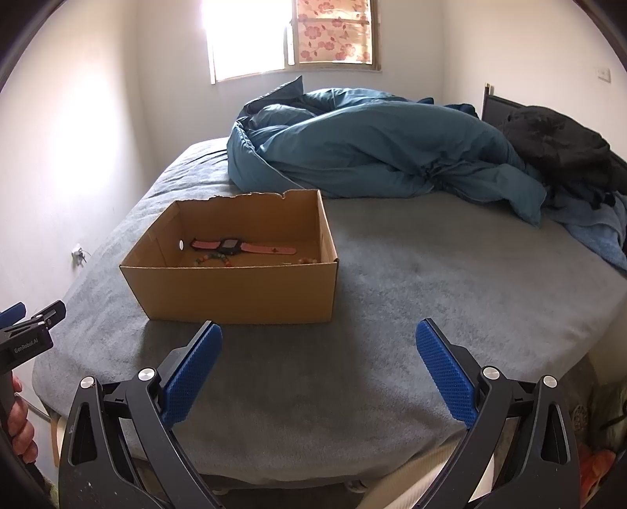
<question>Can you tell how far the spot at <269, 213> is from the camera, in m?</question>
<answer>The depth is 0.445m.</answer>
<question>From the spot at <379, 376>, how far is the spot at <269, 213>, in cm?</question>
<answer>Best guess: 33.8cm.</answer>
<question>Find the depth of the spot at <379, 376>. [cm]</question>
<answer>That's 24.8cm.</answer>
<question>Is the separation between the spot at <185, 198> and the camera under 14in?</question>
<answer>no</answer>
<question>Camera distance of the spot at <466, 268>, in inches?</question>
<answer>15.8in.</answer>
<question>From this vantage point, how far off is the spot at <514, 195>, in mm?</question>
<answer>It's about 547mm away.</answer>
